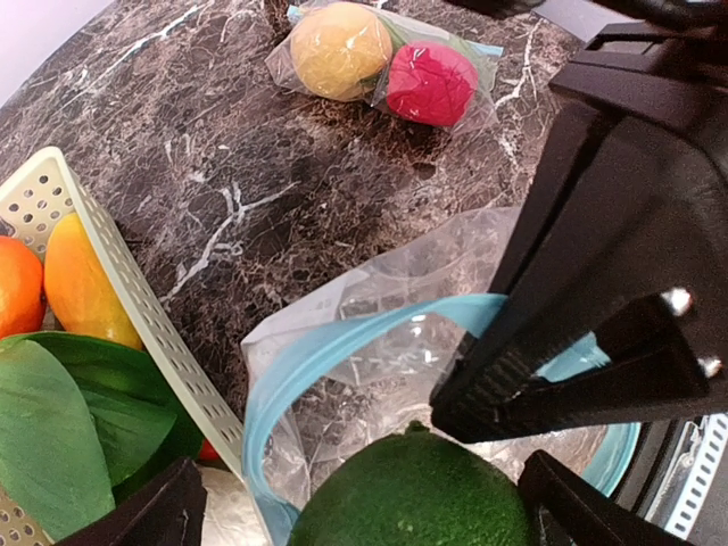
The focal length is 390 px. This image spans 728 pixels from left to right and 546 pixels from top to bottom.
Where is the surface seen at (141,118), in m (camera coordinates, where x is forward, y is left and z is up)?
(0.289, 0.186, 0.136)

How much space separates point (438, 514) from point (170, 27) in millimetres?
458

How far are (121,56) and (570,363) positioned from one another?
453 mm

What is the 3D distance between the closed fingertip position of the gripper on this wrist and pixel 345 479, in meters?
0.013

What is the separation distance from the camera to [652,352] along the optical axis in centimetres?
6.8

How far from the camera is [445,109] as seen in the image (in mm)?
255

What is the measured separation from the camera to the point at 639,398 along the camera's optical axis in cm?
6.4

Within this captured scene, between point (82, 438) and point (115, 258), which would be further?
point (115, 258)

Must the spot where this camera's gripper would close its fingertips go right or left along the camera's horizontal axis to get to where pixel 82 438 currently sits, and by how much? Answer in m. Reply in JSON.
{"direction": "left", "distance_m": 0.105}

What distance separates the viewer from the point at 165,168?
27.3 centimetres

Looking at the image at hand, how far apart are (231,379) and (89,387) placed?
93 mm

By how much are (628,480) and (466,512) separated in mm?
253

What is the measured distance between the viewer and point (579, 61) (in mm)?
72

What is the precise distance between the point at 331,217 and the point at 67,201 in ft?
0.631

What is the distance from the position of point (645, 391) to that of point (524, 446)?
188mm

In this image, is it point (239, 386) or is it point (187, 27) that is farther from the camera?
point (187, 27)

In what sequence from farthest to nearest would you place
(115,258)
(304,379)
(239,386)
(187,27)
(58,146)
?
(187,27) → (58,146) → (239,386) → (115,258) → (304,379)

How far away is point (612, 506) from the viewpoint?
5.7 cm

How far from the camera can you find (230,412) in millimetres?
214

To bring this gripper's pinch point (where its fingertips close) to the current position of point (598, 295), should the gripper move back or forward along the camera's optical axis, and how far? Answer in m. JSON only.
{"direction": "back", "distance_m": 0.043}

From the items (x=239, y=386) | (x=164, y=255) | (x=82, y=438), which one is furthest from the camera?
(x=164, y=255)

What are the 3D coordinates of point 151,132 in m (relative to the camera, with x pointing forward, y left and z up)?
(0.284, 0.170, 0.120)

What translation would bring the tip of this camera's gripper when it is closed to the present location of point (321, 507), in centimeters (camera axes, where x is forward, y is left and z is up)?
(-1.4, 1.0, 0.1)

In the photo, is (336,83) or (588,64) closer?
(588,64)

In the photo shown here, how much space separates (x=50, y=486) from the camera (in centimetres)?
10.6

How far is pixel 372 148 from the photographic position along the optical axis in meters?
0.282

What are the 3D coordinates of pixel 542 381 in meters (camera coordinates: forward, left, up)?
(0.082, -0.044, -0.025)
